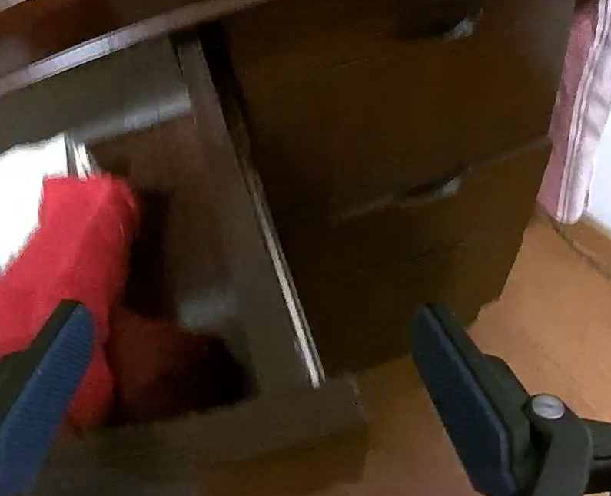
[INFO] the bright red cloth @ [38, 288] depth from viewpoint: 18.0cm
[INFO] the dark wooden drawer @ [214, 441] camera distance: 10.6cm
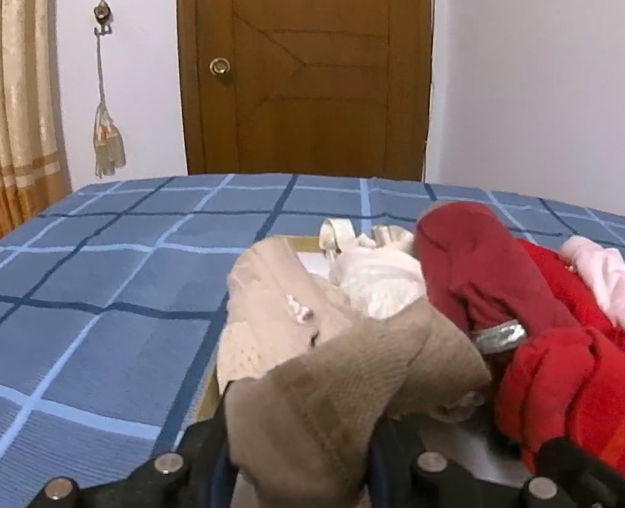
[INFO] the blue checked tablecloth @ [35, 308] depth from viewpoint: 27.0cm
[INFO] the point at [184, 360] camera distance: 22.5cm
